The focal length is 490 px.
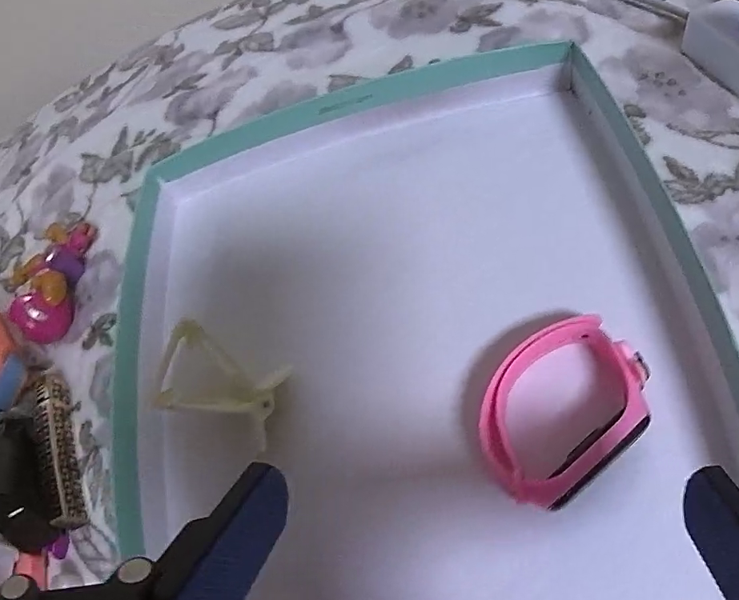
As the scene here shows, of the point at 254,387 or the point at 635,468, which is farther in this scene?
the point at 254,387

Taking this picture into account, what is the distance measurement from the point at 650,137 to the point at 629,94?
0.03 metres

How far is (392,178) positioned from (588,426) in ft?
0.46

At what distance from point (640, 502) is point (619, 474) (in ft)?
0.04

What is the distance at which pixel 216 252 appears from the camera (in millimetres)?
238

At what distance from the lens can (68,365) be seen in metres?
0.25

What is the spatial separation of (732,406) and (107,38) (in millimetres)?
576

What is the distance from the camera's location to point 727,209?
17.1cm

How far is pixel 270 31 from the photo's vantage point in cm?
33.0

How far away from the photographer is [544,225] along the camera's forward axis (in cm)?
19.1

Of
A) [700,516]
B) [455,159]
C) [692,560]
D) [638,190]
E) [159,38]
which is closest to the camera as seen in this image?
[700,516]

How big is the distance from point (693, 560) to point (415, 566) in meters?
0.10

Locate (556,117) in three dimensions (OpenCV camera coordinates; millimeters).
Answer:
(86, -90, 215)

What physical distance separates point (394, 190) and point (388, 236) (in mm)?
25

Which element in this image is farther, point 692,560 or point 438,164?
point 438,164

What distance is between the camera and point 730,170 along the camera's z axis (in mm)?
178

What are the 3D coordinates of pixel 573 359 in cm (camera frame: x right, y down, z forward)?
(7.2, 2.1, 16.3)

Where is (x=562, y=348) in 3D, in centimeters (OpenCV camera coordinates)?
(6.8, 1.7, 16.5)

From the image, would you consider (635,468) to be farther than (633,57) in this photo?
No

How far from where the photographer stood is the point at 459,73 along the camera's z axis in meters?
0.22

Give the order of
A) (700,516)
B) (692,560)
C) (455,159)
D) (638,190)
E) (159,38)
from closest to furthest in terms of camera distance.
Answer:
(700,516) < (692,560) < (638,190) < (455,159) < (159,38)

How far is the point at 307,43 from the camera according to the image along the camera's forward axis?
0.30 meters

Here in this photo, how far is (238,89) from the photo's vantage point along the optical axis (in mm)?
303
